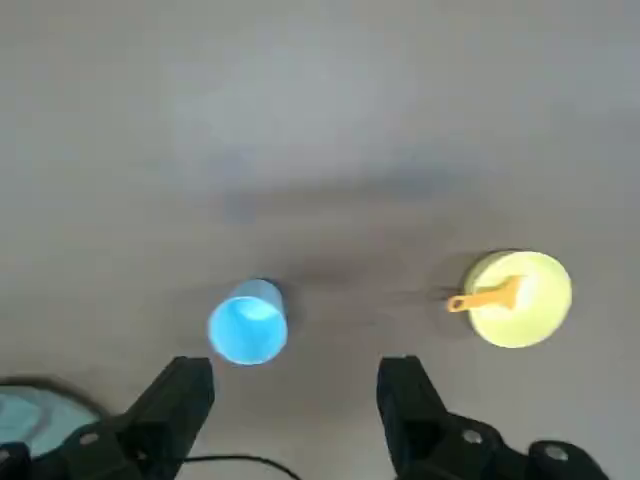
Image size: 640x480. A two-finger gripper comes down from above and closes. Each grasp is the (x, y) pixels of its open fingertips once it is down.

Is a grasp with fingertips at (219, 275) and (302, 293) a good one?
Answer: No

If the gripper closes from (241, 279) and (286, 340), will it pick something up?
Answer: Yes

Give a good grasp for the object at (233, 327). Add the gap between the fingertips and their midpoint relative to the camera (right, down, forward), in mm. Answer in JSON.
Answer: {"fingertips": [[210, 309], [291, 330]], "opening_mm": 90, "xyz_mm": [-78, 82, 420]}

